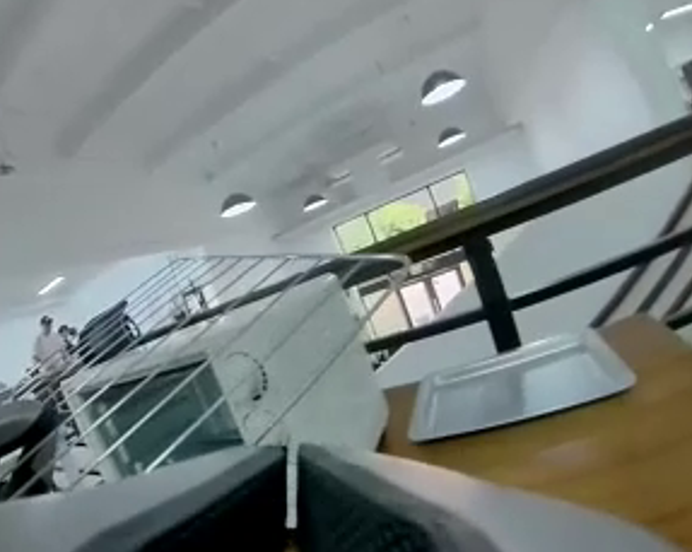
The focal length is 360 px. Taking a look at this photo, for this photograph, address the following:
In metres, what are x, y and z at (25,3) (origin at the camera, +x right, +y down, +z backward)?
(-2.327, -2.068, -1.646)

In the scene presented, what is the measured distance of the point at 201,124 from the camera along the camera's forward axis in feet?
14.339

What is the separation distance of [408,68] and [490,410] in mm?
5490

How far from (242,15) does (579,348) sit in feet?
12.783

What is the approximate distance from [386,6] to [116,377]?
15.077ft

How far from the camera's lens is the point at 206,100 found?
13.119 feet

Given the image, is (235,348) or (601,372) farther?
(601,372)

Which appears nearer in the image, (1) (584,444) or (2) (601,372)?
(1) (584,444)

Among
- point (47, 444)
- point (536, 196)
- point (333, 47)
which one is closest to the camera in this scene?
point (47, 444)

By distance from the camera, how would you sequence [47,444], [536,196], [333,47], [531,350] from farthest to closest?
[333,47] → [536,196] → [531,350] → [47,444]

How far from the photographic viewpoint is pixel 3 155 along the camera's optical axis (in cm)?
289.2

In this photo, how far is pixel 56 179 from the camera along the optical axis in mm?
3640

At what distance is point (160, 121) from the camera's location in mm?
3983

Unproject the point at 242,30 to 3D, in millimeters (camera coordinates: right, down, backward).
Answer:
(-1005, -2552, -3176)

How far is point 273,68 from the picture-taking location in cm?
397.3

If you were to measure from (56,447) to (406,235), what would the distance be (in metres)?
0.753

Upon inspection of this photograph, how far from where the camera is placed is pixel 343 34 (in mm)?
3769

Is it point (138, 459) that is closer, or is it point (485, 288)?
point (138, 459)

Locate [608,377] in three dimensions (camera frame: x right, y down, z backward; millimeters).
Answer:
(359, 137, -441)

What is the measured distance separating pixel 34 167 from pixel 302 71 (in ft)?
11.809

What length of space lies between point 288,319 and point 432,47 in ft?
17.908

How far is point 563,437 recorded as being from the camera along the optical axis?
38.7 cm

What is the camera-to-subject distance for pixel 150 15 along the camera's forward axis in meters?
2.508
